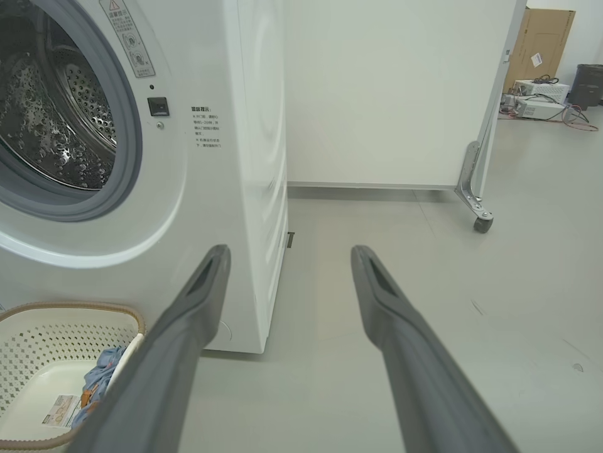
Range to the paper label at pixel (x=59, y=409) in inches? 17.9
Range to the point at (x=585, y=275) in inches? 30.6
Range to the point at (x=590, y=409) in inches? 19.4
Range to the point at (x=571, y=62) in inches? 105.4
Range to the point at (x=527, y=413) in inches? 19.3
